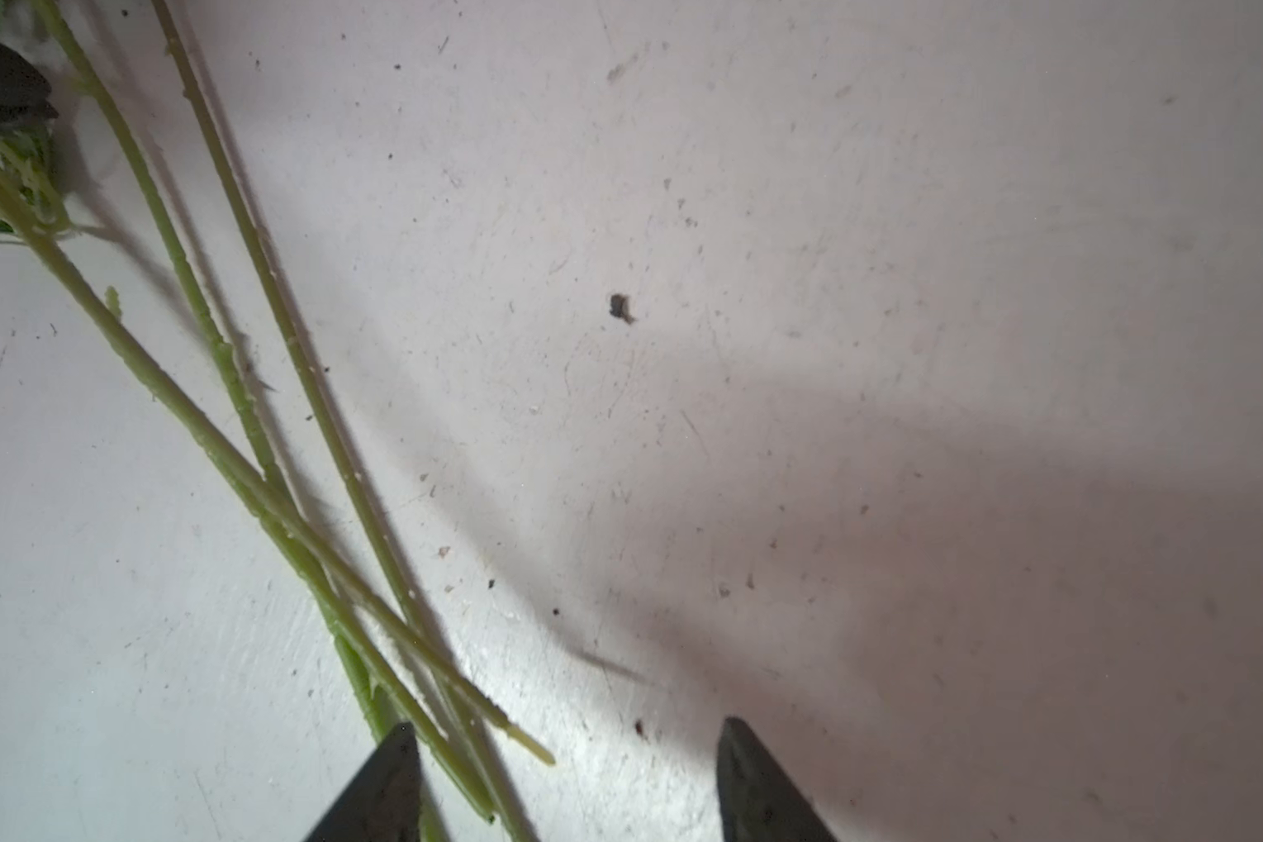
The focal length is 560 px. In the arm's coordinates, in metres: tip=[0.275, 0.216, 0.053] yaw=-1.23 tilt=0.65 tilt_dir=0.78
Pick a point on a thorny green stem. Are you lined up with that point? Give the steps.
Thorny green stem: at (459, 712)
Going straight down, the gripper lands at: (631, 676)
Offset right in the image ≈ -0.046 m
Offset up in the image ≈ -0.012 m
Image right, in the arm's axes = (cos(yaw), sin(yaw)) = (cos(-1.23), sin(-1.23)) = (0.334, -0.942)
Image up, in the arm's axes = (-sin(yaw), cos(yaw)) = (0.942, 0.334)
Move = offset right × image right + offset up × image up = -0.046 × (0.334, -0.942) + (-0.012) × (0.942, 0.334) = (-0.027, 0.039) m
Target = tip + move = (0.275, 0.216) + (-0.027, 0.039) = (0.248, 0.255) m
Distance to move = √((-0.027)² + 0.039²) = 0.047 m
Lined up (within 0.02 m)? 0.047 ≥ 0.02, so no
